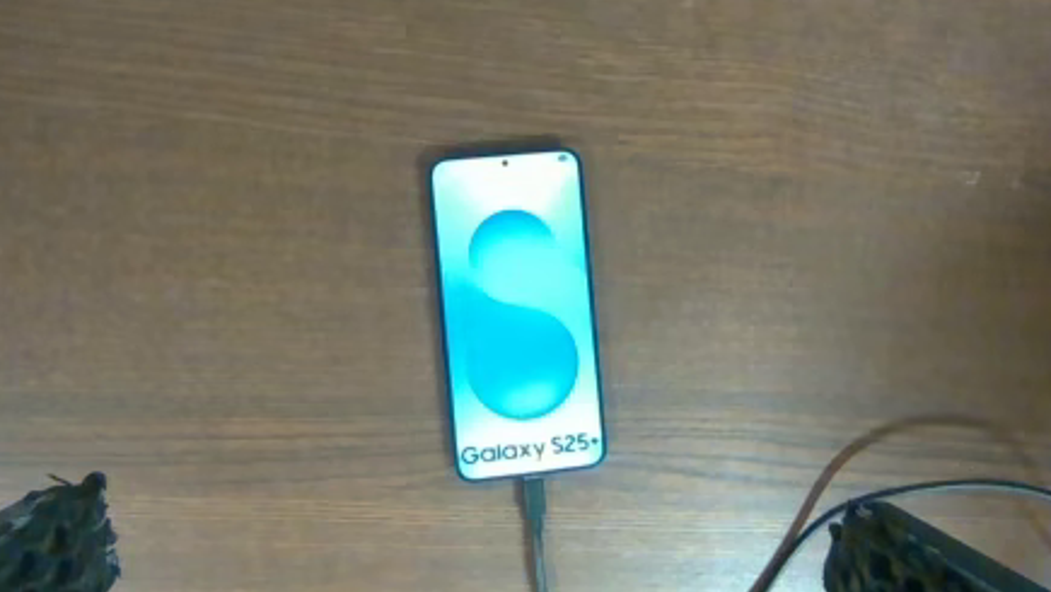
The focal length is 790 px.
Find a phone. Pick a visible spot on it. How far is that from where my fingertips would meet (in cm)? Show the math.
Where the fingertips would meet: pixel (477, 537), depth: about 9.5 cm
Phone: pixel (513, 245), depth: about 38.5 cm
Forward = object depth - fingertip depth = 38.5 - 9.5 = 29.0 cm
Right of the fingertips: about 1.5 cm
Down from the fingertips: about -4.1 cm
Total distance = sqrt(forward^2 + right^2 + down^2) = sqrt(29.0^2 + 1.5^2 + (-4.1)^2) = 29.3 cm
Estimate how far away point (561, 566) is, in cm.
39.6
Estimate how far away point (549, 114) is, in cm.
39.5
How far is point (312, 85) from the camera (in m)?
0.380
